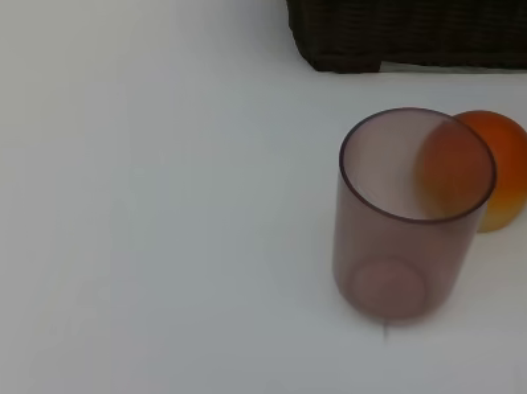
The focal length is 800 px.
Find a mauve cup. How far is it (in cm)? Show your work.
Location: (417, 171)
Edges: (407, 320), (420, 109)
Size in the image = √((420 − 407)² + (320 − 109)²) = 211 px
Actual size ≈ 10.7 cm
Distance = focal length × actual size / size in the image = 800 × 10.7 / 211 = 40.6 cm
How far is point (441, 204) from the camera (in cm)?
40.5
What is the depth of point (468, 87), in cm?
52.7
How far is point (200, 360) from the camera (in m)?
0.42
